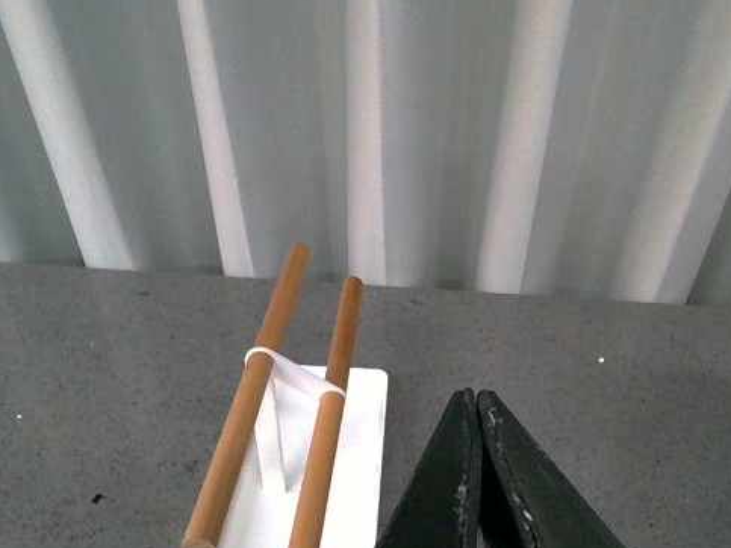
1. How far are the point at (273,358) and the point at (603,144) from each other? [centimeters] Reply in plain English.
Between the point at (273,358) and the point at (603,144), the distance is 39.4 cm.
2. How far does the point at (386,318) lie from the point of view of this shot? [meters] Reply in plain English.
From the viewpoint of this photo, the point at (386,318) is 0.611 m away.
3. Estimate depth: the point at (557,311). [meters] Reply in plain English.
The point at (557,311) sits 0.619 m from the camera.
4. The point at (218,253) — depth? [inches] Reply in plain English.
The depth of the point at (218,253) is 27.2 in.
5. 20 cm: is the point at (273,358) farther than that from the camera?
yes
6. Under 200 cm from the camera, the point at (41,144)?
yes
